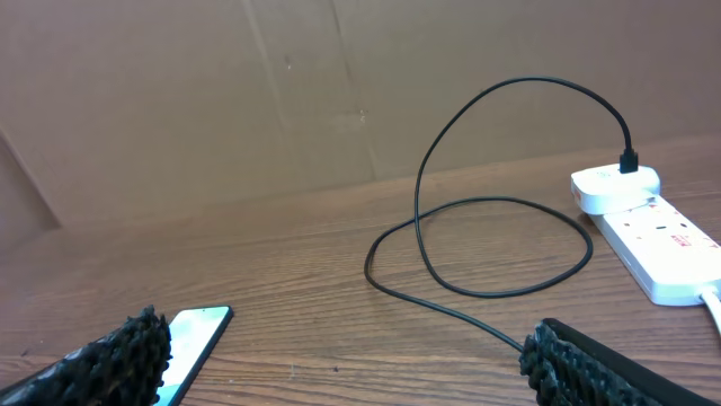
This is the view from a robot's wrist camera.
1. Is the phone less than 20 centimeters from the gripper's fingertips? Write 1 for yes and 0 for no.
0
